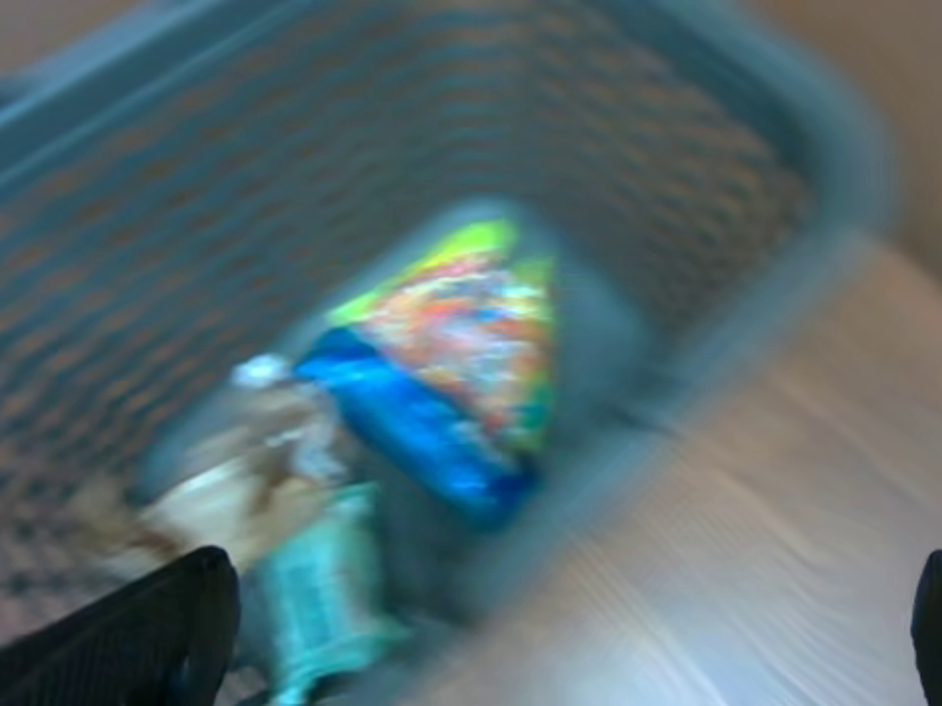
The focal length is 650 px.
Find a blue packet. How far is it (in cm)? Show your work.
Position in the image: (403, 419)
Edges: (390, 459), (438, 394)
Size in the image = sqrt((438 - 390)^2 + (459 - 394)^2) = 81 px
Physical size: about 5.9 cm
Distance from the camera = focal length * physical size / size in the image = 650 * 5.9 / 81 = 47.3 cm
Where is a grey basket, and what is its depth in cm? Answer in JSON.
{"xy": [193, 179], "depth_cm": 34.9}
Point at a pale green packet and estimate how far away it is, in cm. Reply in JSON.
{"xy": [334, 633], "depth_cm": 39.1}
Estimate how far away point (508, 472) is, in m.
0.44
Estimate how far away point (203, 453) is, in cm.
41.4
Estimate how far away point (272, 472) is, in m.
0.40
